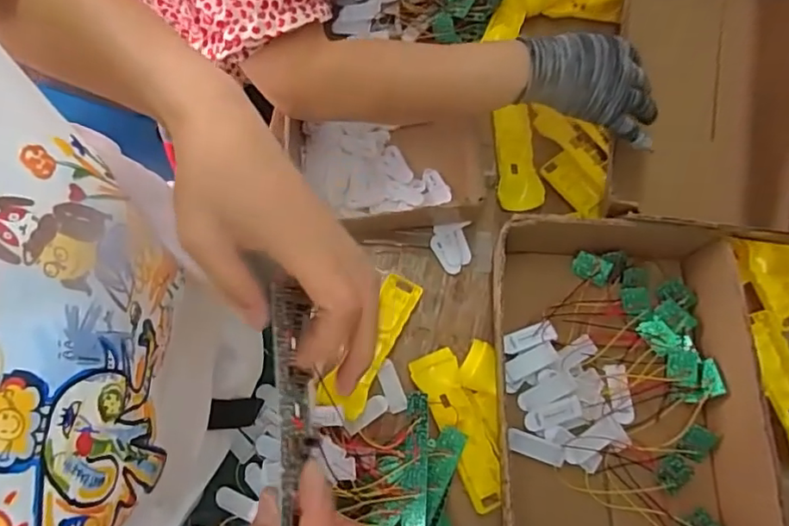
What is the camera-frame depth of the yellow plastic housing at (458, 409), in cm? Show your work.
Opposite edges: (426, 354), (498, 505)
Real span parallel to the image plane: about 17.8 cm
Span in pixels = sqrt((498 - 426)^2 + (505 - 354)^2) = 167 px
Focal length: about 560 px
Depth = focal length * real span / span in pixels = 560 * 17.8 / 167 = 59.7 cm
